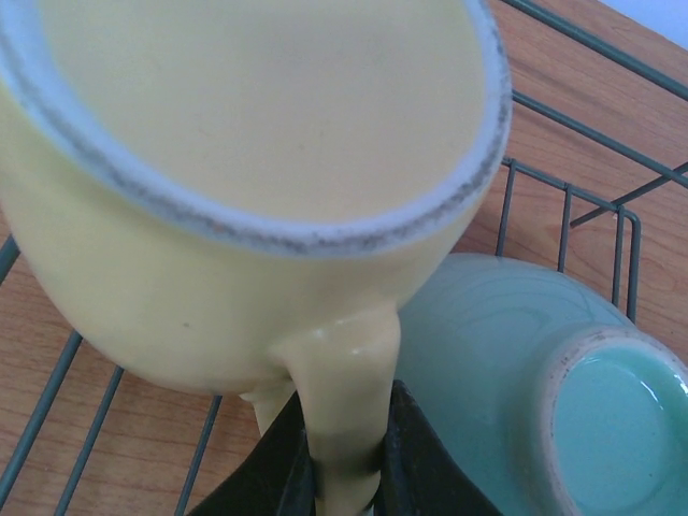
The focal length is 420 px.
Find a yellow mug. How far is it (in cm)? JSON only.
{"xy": [238, 180], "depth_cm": 5.8}
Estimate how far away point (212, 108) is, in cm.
6.0
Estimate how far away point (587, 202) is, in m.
0.228
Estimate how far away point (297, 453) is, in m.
0.062
